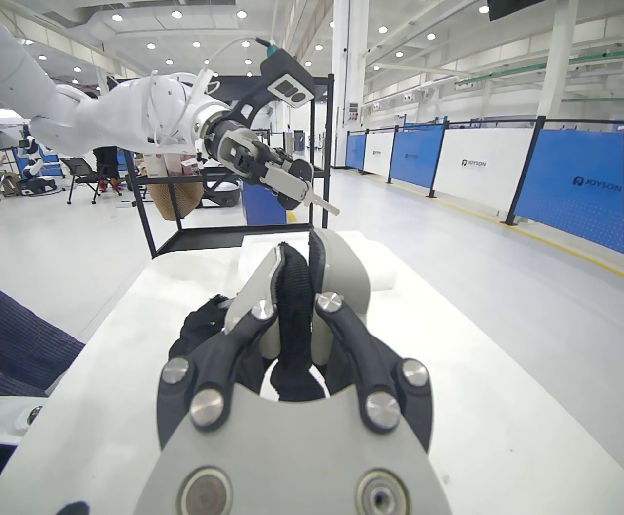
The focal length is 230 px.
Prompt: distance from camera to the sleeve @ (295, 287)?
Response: 11.0 centimetres.

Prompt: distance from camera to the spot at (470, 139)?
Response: 305.2 centimetres.

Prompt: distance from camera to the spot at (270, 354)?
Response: 9.2 centimetres.

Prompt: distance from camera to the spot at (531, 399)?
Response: 25.1 centimetres.

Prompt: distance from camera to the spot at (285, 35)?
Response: 495.3 centimetres.

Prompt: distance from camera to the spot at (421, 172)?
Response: 391.7 centimetres.

